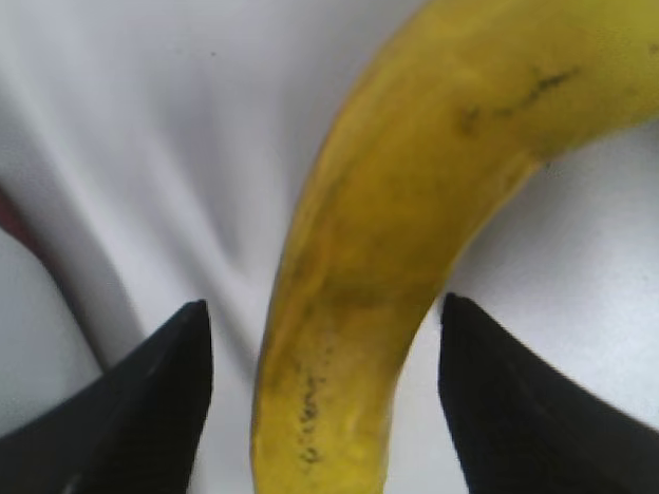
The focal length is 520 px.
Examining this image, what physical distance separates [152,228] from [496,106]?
111 mm

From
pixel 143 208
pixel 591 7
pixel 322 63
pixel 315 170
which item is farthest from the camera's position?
pixel 143 208

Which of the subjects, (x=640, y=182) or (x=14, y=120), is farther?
(x=14, y=120)

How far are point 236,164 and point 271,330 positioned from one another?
5.0cm

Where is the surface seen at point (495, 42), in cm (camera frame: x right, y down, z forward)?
(2.4, -3.0, 7.6)

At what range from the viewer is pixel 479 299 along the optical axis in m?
0.13

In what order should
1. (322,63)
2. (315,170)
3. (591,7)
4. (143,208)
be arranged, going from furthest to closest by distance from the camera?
1. (143,208)
2. (322,63)
3. (315,170)
4. (591,7)

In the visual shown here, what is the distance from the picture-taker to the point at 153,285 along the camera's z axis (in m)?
0.17

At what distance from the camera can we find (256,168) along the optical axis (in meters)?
0.14

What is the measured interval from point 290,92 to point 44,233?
104 mm

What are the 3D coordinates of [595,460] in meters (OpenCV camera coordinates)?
(0.032, 0.025, 0.063)

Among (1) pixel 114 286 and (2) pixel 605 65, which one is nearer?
(2) pixel 605 65

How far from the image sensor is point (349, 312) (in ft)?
0.32

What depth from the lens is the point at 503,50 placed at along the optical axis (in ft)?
0.25

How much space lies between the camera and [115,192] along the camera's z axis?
0.508 feet

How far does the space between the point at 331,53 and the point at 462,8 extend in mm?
43

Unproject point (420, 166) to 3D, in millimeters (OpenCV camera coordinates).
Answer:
(15, -13, 84)

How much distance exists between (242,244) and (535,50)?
0.10m

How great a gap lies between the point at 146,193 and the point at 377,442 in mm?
93

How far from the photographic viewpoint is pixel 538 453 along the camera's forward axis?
72 millimetres

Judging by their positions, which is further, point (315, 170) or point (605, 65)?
point (315, 170)

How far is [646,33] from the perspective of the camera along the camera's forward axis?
0.234 feet

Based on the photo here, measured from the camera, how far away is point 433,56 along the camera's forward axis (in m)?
0.08
